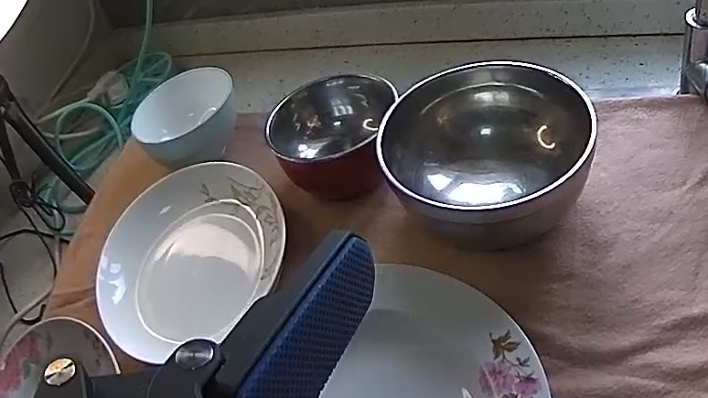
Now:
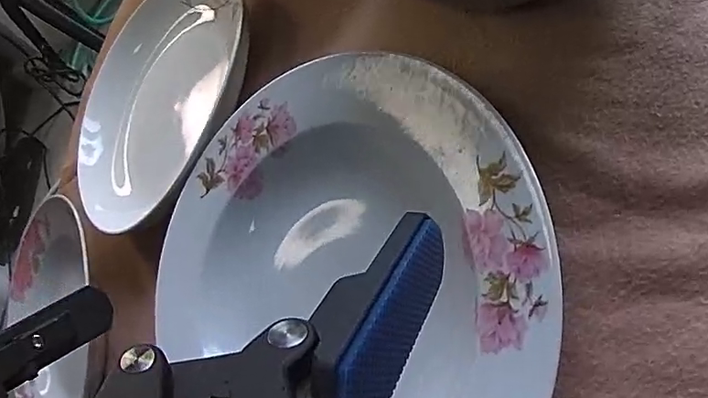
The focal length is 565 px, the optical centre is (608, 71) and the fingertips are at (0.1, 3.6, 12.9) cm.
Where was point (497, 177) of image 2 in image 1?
[505, 343]
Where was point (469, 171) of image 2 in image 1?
[485, 341]
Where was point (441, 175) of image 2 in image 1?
[464, 343]
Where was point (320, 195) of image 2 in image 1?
[369, 354]
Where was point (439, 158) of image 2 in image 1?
[463, 333]
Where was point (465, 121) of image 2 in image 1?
[480, 312]
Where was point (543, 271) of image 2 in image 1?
[539, 390]
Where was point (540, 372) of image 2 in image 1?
out of view
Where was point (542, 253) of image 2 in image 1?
[537, 381]
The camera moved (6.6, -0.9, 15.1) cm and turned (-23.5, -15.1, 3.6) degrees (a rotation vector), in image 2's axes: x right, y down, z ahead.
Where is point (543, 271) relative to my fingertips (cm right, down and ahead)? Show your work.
In image 1: (539, 390)
Lens distortion: large, but it mostly cancels out here
Without the rotation = (539, 390) rotated by (23.5, 15.1, -3.6) degrees = (701, 129)
Disparity in x = 701 - 543 = 158 px
Pixels from centre = 701 - 608 = 93 px
Depth = (focal length * move right - pixels from centre * move ahead) / disparity = (565 * 6.6 - 93 * 15.1) / 158 = (3729 - 1404.3) / 158 = 2324.7 / 158 = 14.7 cm
Right of the camera: about -1.8 cm
Down from the camera: about 5.5 cm
From the fingertips = (right, down, depth) - fingertips = (-1.8, 5.5, 14.7) - (0.1, 3.6, 12.9) = (-1.9, 1.9, 1.8) cm
Is that point where the fingertips would close? no
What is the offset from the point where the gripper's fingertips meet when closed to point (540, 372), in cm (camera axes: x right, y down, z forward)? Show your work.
In image 1: out of view, so can't triangulate
Depth by eye: about 14.2 cm
Right of the camera: about -1.9 cm
Down from the camera: about 8.5 cm
From the fingertips = (right, down, depth) - fingertips = (-1.9, 8.5, 14.2) - (0.1, 3.6, 12.9) = (-2.0, 4.9, 1.3) cm
Is that point where the fingertips would close? no
